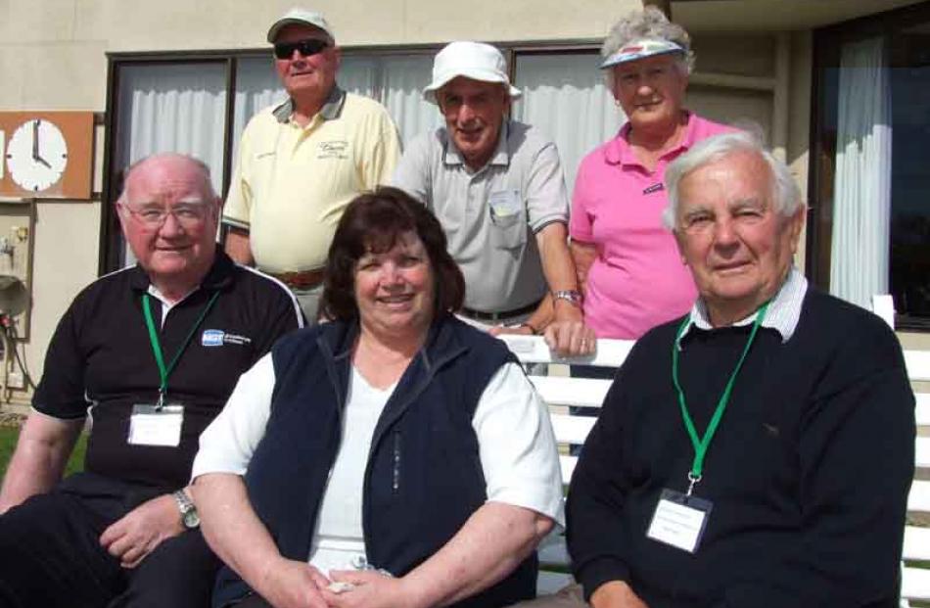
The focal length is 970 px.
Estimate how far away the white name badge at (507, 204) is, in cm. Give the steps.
Edge pixels: (488, 203), (521, 203)
Real span ~ 11.8 cm
Apparent span = 521 - 488 = 33 px
Distance from the camera = focal length * real span / apparent span = 970 * 11.8 / 33 = 346.8 cm
